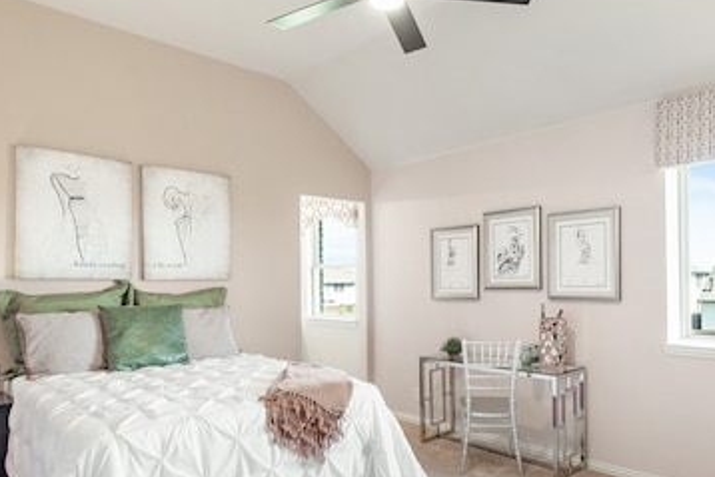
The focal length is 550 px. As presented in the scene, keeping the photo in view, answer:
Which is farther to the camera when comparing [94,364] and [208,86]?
[208,86]

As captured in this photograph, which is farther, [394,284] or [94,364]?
[394,284]

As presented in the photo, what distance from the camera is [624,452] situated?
3401 millimetres

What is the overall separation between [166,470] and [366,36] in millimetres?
3191

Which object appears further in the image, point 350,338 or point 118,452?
point 350,338

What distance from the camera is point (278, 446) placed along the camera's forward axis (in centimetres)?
225

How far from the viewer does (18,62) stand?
3712 millimetres

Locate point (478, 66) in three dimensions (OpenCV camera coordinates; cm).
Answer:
(85, -116, 388)

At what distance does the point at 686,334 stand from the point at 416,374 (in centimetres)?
228

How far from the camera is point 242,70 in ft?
15.4

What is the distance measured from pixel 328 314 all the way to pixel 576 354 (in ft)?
9.96

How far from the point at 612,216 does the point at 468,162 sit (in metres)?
1.38

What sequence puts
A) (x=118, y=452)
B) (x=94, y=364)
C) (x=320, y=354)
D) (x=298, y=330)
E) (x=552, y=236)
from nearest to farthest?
1. (x=118, y=452)
2. (x=94, y=364)
3. (x=552, y=236)
4. (x=298, y=330)
5. (x=320, y=354)

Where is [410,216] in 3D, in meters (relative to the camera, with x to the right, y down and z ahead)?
(0.50, -0.18, 5.09)

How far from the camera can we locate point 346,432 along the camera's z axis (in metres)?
2.51

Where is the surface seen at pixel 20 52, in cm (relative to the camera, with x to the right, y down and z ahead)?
(-204, -110, 372)

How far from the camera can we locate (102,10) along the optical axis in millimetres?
3880

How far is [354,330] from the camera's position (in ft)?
17.9

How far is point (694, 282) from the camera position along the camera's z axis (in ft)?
11.0

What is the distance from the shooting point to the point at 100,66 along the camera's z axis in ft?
13.2

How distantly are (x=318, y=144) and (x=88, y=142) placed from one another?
189 centimetres

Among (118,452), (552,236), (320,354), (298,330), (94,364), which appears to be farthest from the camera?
(320,354)

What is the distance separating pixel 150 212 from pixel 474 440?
3.00 m
